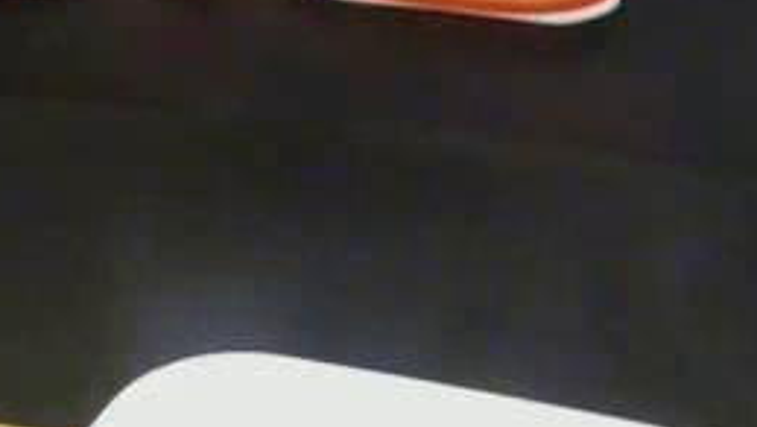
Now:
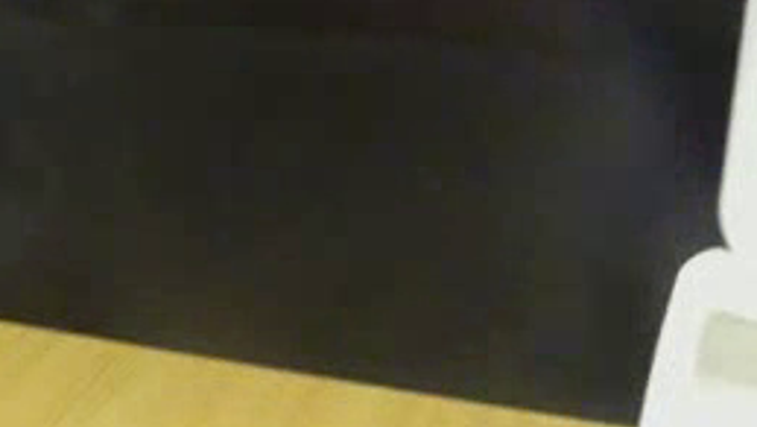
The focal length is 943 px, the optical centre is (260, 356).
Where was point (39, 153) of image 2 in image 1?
out of view
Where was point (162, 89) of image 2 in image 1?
out of view
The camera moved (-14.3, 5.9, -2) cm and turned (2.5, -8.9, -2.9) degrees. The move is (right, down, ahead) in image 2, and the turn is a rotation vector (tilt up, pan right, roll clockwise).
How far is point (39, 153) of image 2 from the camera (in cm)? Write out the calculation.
In image 1: out of view, so can't triangulate
Depth ≈ 63.2 cm
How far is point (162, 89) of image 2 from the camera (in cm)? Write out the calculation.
In image 1: out of view, so can't triangulate
Depth ≈ 56.2 cm
